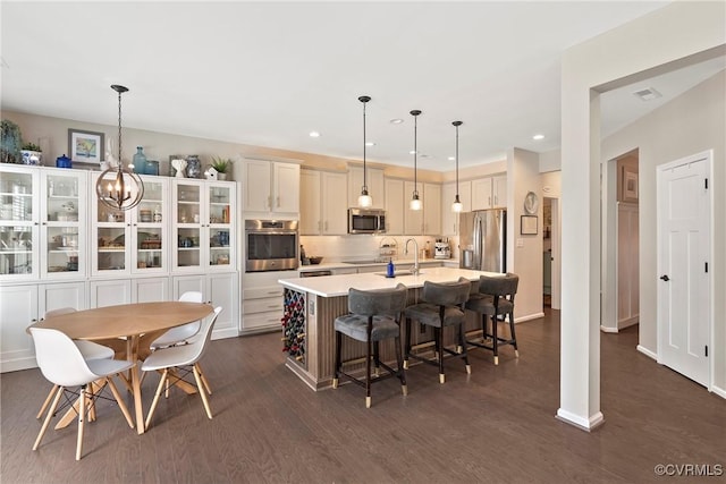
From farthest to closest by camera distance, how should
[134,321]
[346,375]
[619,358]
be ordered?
[619,358], [346,375], [134,321]

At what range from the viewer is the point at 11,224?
11.7ft

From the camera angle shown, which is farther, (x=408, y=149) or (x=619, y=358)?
(x=408, y=149)

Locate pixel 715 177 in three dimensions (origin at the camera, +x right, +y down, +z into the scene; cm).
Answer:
(300, -55, 300)

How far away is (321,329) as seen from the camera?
318 cm

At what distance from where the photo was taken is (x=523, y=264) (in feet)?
18.2

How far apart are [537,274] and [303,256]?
12.4ft

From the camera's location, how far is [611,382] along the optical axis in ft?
10.7

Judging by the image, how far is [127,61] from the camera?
2707mm

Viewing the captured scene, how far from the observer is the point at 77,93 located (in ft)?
10.8

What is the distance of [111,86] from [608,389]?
16.9 ft

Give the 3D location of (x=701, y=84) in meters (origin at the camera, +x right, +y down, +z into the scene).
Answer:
(2.95, -1.37, 3.07)

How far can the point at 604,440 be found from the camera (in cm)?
235

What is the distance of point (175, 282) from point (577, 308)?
4.29 metres

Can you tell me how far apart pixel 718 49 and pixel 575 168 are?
2.94 feet

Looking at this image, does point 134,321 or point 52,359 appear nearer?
point 52,359

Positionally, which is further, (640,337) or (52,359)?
(640,337)

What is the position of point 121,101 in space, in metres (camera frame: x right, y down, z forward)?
(-2.39, -1.40, 3.50)

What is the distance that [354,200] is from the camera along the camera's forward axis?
5957mm

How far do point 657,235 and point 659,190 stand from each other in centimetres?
47

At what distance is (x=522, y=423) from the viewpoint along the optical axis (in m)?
2.57

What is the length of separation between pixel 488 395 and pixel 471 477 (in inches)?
44.4

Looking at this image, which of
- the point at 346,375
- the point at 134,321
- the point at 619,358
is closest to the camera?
the point at 134,321
